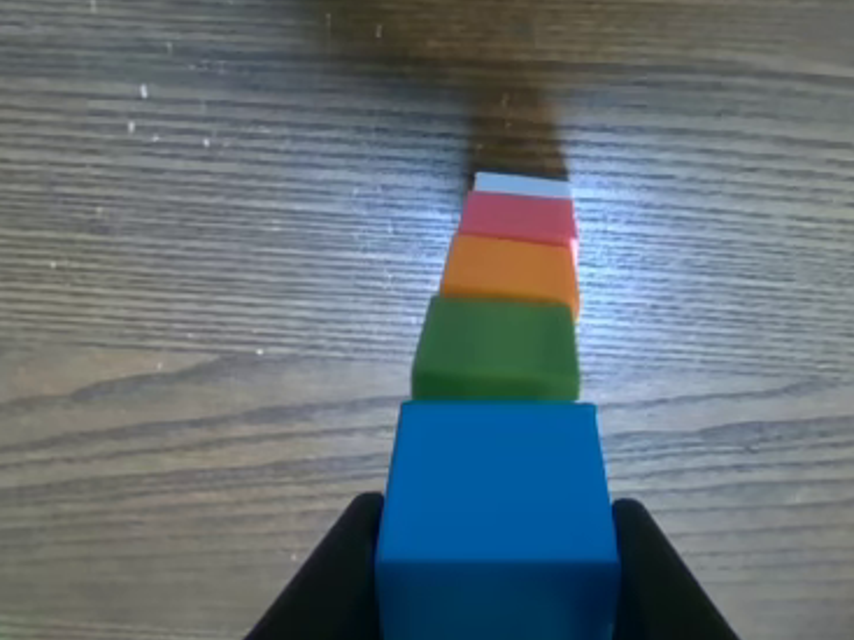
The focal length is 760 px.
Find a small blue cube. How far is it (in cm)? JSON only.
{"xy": [499, 557], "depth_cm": 7.6}
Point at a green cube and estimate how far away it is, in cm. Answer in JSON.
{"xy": [499, 345], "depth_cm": 12.1}
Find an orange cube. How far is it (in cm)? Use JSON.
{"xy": [513, 271], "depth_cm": 14.3}
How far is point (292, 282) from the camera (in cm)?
22.4
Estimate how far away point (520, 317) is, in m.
0.128
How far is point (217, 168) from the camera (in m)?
0.210
